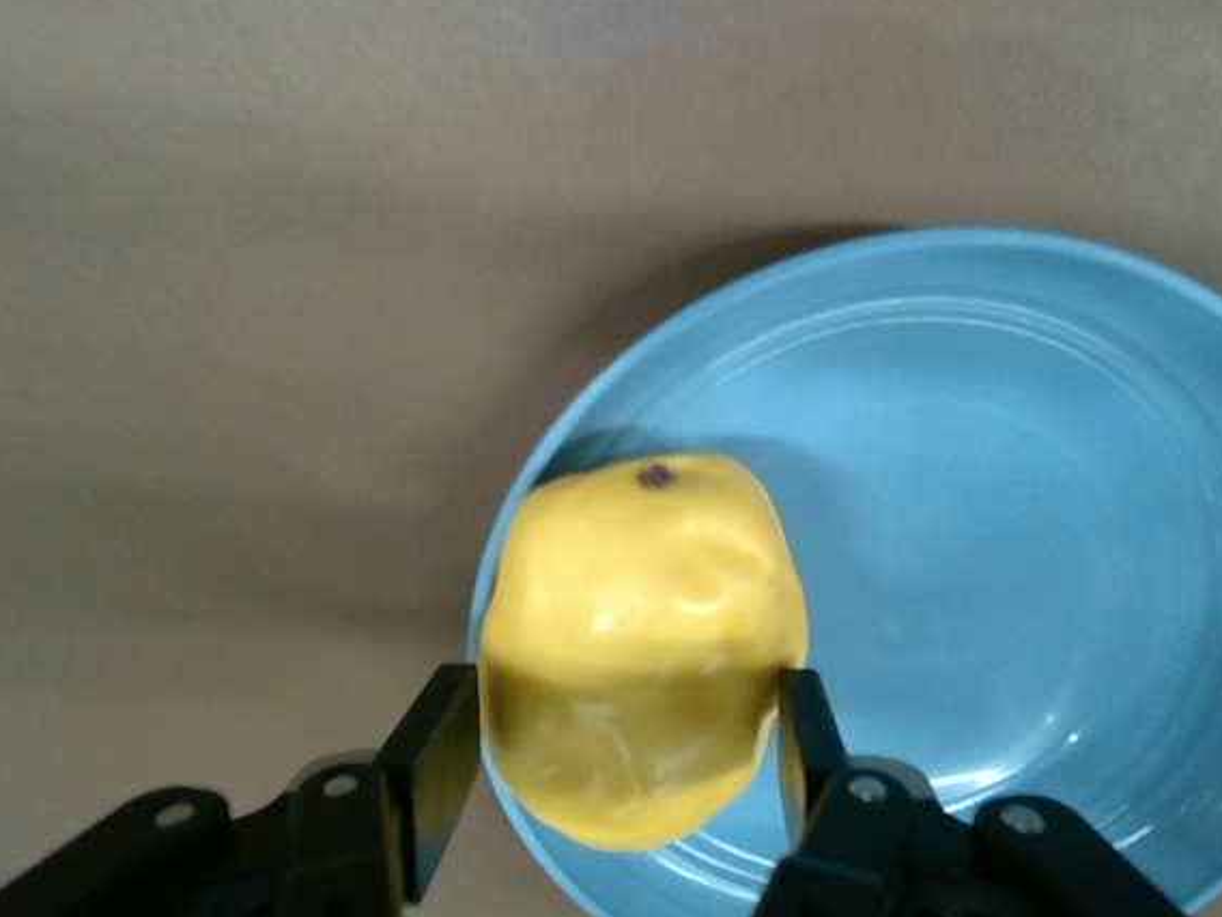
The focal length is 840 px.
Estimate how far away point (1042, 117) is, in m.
0.17
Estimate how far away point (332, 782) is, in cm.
11.5
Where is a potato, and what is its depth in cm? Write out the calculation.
Location: (640, 651)
Edges: (643, 459), (643, 851)
Size in pixels = 851 - 459 = 392 px
True size ≈ 7.1 cm
Depth = focal length × true size / size in pixels = 840 × 7.1 / 392 = 15.2 cm
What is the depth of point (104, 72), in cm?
16.0
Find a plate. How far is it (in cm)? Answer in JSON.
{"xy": [1027, 532], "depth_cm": 19.0}
